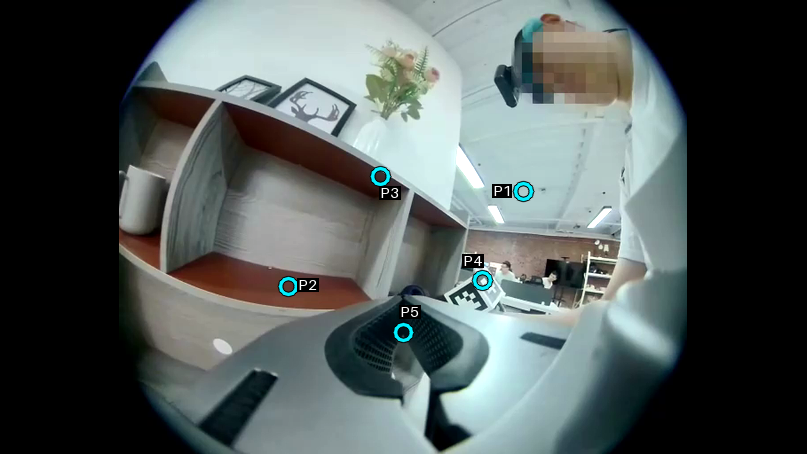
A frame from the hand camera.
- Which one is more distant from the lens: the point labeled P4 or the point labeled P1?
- the point labeled P1
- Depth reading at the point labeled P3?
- 205 mm
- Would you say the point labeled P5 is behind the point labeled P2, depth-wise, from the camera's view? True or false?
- false
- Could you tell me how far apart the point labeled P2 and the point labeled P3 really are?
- 228 mm
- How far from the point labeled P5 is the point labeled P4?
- 191 mm
